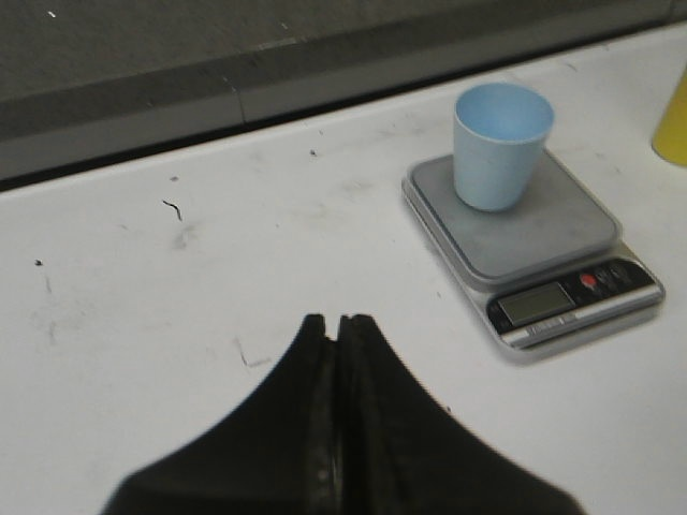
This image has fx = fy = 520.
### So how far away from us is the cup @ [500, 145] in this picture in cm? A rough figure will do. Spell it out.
thirty-eight centimetres

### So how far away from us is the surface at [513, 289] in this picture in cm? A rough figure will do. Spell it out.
forty-two centimetres

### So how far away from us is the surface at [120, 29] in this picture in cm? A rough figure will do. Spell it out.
fifty-five centimetres

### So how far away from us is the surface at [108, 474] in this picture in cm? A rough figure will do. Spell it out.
thirty-five centimetres

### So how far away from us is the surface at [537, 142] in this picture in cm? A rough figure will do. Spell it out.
thirty-nine centimetres

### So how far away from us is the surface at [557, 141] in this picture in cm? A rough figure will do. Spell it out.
fifty-seven centimetres

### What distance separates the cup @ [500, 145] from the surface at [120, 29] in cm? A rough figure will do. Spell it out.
forty-two centimetres

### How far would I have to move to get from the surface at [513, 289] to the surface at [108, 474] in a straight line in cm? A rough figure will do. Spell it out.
thirty-two centimetres

